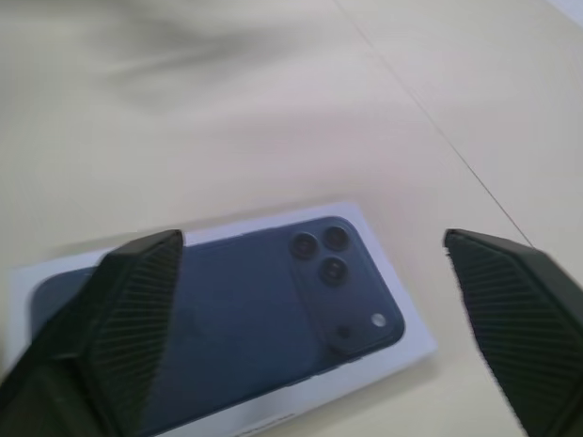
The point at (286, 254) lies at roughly 19.4 cm from the camera.
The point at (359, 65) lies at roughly 32.6 cm from the camera.
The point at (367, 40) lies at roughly 35.5 cm from the camera.
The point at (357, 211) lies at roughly 22.5 cm from the camera.
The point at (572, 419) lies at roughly 6.2 cm from the camera.
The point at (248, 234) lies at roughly 19.9 cm from the camera.
